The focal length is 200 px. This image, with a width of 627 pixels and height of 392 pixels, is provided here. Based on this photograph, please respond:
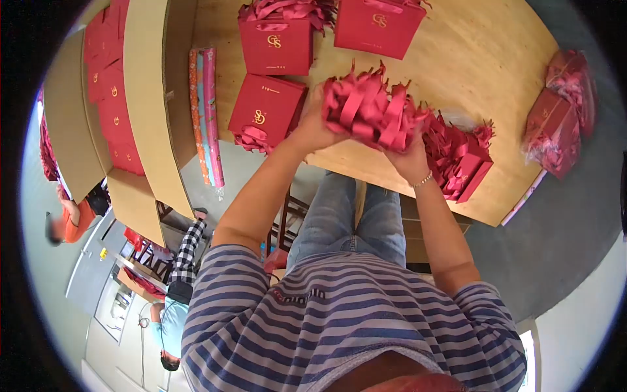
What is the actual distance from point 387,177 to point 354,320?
480 mm

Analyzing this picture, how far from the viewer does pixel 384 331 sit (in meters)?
0.14

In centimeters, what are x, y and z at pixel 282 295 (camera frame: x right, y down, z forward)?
(-6.0, 12.3, 22.3)

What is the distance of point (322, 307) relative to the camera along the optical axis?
19.5cm

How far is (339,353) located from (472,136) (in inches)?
23.10

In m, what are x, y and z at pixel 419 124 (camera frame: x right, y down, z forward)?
(0.158, -0.127, 0.317)

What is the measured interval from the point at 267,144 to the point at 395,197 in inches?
18.99

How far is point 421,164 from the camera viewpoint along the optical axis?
1.116ft

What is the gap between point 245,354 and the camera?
11.7 centimetres

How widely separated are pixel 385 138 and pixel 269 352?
12.39 inches

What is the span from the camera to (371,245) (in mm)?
552

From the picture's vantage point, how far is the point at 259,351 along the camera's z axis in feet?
0.42

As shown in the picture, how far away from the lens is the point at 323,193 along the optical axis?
66.7 centimetres

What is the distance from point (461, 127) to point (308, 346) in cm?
54.3

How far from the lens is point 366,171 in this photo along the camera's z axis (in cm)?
58.7

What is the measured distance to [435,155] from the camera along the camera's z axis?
444mm

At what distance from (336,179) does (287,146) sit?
1.264 feet

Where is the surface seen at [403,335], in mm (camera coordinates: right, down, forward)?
(65, 126, 141)
